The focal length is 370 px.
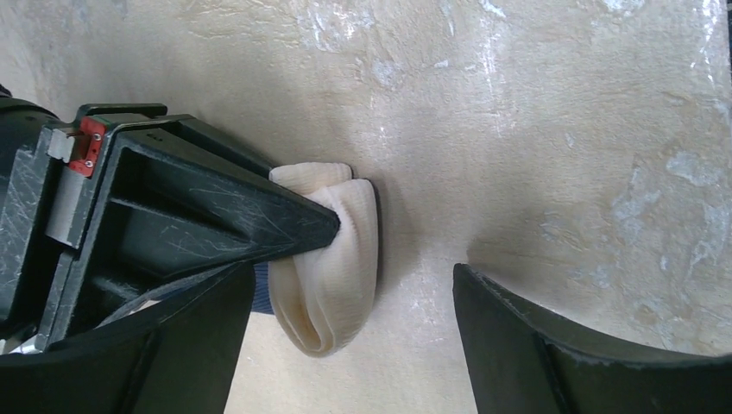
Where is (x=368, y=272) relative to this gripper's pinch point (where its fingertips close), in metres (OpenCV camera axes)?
(0.006, 0.002, 0.005)

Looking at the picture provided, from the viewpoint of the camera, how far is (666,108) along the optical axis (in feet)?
0.376

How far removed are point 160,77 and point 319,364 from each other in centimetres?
18.7

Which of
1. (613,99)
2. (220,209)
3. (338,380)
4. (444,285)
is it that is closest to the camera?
(613,99)

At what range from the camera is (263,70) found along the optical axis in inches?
6.94

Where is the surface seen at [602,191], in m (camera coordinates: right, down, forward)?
(0.080, -0.006, 0.128)

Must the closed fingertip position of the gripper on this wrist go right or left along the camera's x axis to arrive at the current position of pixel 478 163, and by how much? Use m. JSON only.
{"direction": "right", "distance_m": 0.049}

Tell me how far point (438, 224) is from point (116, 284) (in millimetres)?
130

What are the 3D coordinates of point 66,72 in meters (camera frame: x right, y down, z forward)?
(-0.203, -0.091, 0.245)

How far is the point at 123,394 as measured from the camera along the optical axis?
0.069 m

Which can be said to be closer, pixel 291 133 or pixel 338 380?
pixel 291 133

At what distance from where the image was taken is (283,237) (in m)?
0.144

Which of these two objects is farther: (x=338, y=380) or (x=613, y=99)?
(x=338, y=380)

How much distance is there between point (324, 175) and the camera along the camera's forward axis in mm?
156

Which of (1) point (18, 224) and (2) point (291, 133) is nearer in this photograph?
(1) point (18, 224)

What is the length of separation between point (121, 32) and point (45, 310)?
0.160m

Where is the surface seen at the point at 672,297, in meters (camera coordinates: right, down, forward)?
(0.104, 0.031, 0.128)

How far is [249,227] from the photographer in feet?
0.473

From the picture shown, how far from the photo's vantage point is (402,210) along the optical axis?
164 millimetres

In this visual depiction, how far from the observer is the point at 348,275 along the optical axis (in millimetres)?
146

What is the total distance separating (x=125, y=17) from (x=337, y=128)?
0.487 ft

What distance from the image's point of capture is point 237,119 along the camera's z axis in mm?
191

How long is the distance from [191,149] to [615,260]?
16.2 centimetres

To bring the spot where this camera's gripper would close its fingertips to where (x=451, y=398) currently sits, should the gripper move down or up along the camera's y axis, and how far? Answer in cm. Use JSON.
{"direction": "down", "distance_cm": 6.7}

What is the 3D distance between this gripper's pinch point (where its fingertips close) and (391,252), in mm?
30

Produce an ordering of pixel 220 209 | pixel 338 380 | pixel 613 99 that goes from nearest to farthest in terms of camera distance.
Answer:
pixel 613 99 → pixel 220 209 → pixel 338 380

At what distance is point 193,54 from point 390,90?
4.45 inches
